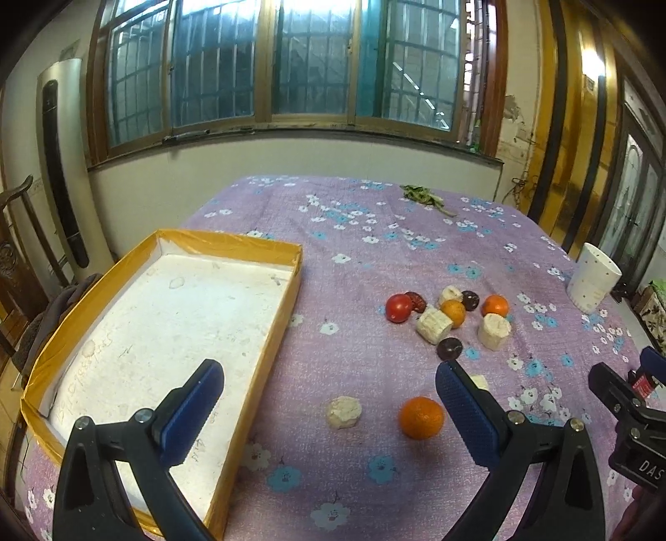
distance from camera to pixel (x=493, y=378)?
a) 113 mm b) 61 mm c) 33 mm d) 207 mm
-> d) 207 mm
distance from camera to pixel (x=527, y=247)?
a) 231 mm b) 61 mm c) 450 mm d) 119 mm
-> c) 450 mm
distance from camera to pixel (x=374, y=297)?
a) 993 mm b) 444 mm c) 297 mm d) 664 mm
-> c) 297 mm
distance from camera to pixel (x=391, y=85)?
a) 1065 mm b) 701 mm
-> a) 1065 mm
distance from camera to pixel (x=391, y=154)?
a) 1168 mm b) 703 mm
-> a) 1168 mm
